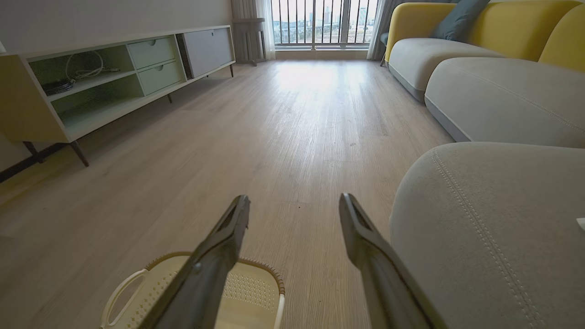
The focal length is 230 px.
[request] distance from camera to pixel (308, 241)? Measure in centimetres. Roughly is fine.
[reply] About 68 cm.
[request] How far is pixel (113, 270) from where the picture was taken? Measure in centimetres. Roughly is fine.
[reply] About 62 cm.
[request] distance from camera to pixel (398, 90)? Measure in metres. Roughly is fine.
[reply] About 1.91 m.
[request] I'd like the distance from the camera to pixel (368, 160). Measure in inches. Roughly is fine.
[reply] About 41 in.
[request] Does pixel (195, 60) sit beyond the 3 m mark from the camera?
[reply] No.
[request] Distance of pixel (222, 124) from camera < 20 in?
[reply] No.
